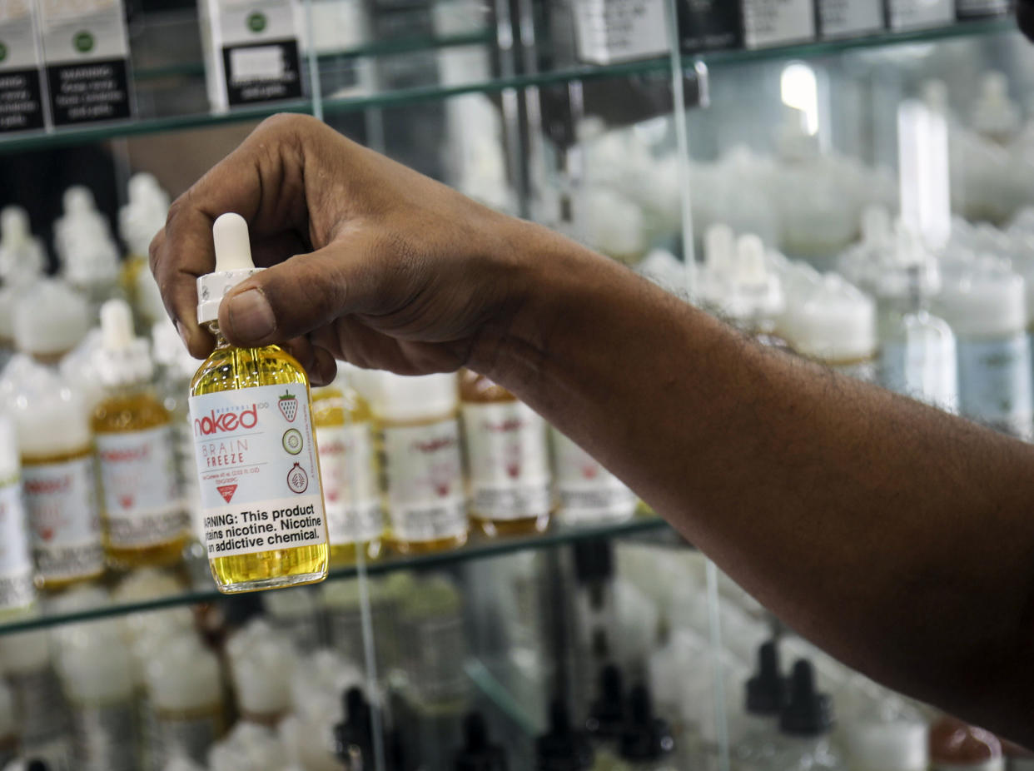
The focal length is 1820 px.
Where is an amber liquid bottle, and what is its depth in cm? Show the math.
Location: (136, 453)
Edge pixels: (115, 300), (148, 564)
Apparent size = sqrt((148 - 115)^2 + (564 - 300)^2) = 266 px
Real size: about 11.4 cm
Depth = focal length * real size / apparent size = 1820 * 11.4 / 266 = 78.0 cm
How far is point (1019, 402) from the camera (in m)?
0.854
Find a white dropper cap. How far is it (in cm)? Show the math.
Location: (226, 265)
Edge pixels: (206, 322), (241, 216)
Apparent size = sqrt((241 - 206)^2 + (322 - 216)^2) = 112 px
Real size: about 3.4 cm
Depth = focal length * real size / apparent size = 1820 * 3.4 / 112 = 55.2 cm
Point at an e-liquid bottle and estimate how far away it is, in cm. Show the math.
Location: (252, 446)
Edge pixels: (221, 217), (274, 586)
Apparent size = sqrt((274 - 221)^2 + (586 - 217)^2) = 373 px
Real size: about 10.8 cm
Depth = focal length * real size / apparent size = 1820 * 10.8 / 373 = 52.7 cm
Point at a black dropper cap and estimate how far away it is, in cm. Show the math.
Location: (806, 705)
Edge pixels: (802, 659), (808, 735)
Apparent size = sqrt((808 - 802)^2 + (735 - 659)^2) = 76 px
Real size: about 3.5 cm
Depth = focal length * real size / apparent size = 1820 * 3.5 / 76 = 83.8 cm
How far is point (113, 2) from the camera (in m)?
0.767
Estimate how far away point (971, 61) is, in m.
1.061
